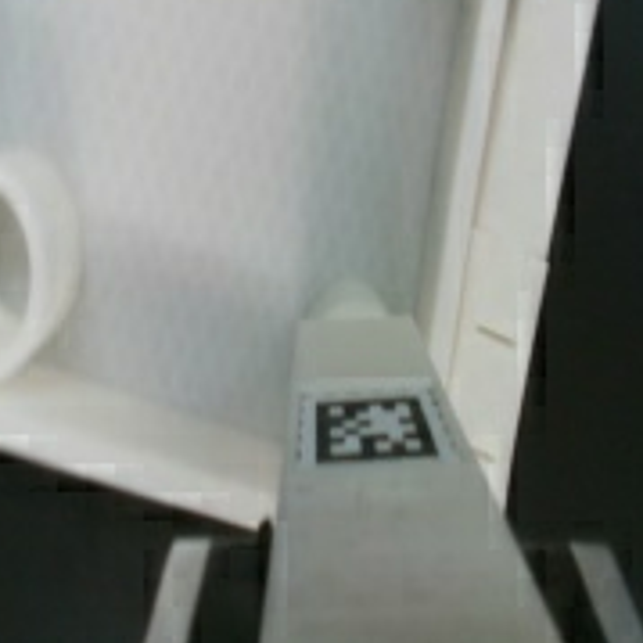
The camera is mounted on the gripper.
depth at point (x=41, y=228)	0.157m.
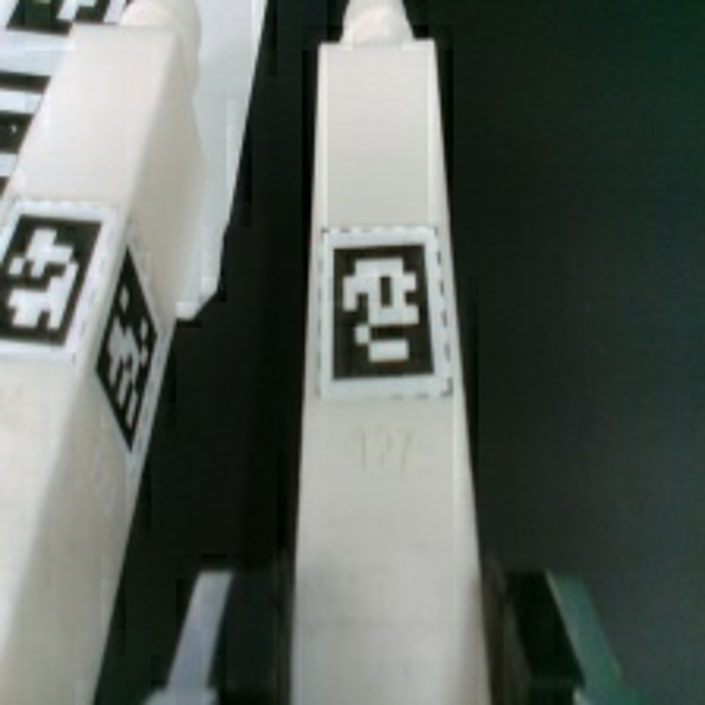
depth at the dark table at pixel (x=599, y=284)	0.139m.
